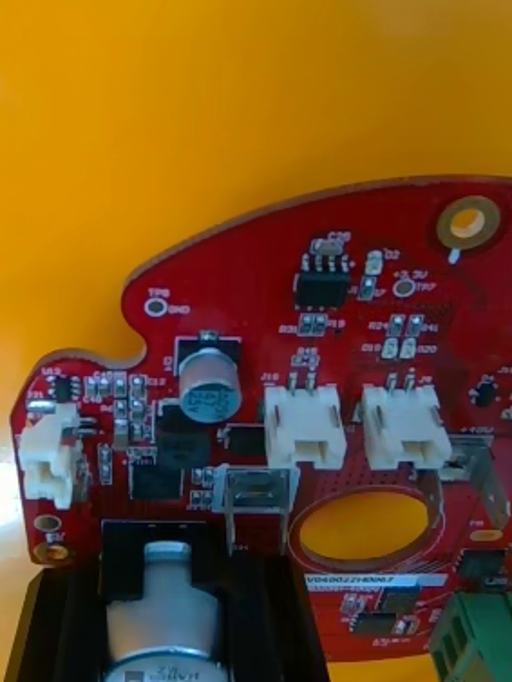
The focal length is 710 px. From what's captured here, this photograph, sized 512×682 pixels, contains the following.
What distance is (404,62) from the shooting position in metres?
0.098

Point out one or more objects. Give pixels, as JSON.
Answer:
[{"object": "circuit board", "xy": [357, 413]}]

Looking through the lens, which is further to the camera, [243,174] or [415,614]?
[415,614]

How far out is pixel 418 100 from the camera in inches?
3.98

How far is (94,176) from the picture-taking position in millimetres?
96

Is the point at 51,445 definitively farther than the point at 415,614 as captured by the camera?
No

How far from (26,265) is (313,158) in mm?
44

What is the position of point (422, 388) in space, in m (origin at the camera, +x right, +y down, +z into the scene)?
(0.022, 0.006, 0.100)

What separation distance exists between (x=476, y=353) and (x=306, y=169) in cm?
3.4

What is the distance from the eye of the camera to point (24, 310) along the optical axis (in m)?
0.103

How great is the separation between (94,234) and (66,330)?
1.6 centimetres

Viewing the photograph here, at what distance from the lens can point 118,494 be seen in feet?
0.341

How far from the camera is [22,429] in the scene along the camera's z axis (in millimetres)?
94

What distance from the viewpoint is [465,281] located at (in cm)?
9.2

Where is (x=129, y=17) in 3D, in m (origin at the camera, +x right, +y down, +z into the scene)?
(-0.016, -0.042, 0.086)

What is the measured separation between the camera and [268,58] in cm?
9.3

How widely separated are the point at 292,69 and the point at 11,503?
8.4 centimetres

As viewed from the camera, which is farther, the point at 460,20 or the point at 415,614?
the point at 415,614
